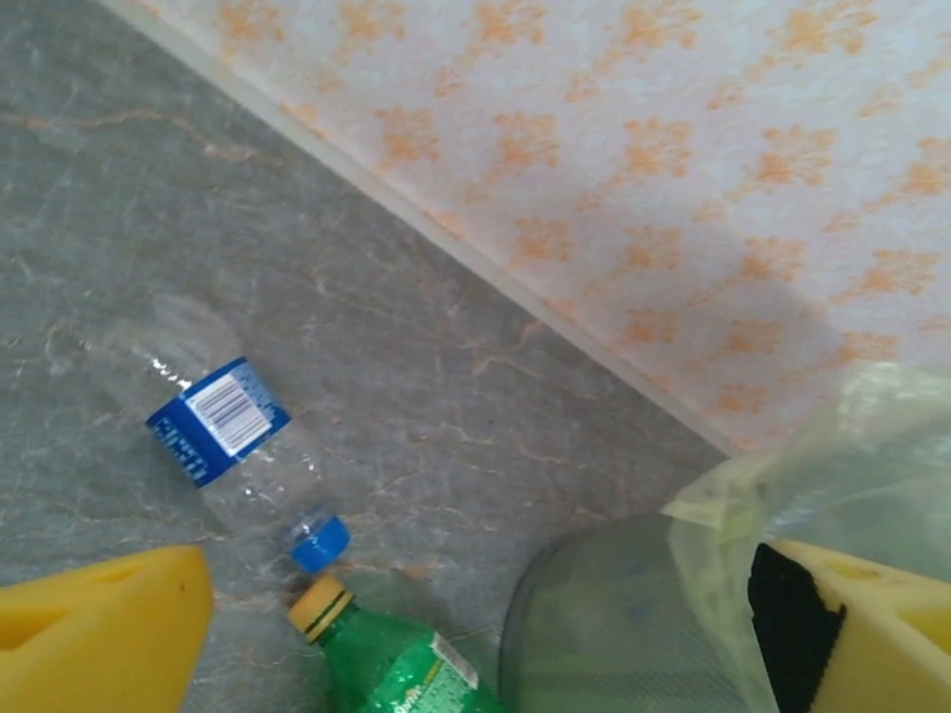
how much do we shift the wrist sideways to center the fingers on the wallpaper
Report lengths in cm.
17.3 centimeters to the right
Find: distance between gripper tips and the blue cap. Report lengths in cm.
about 22.7 centimeters
What's the approach distance from the fingertips to the wallpaper (cm)?
about 38.4 centimeters
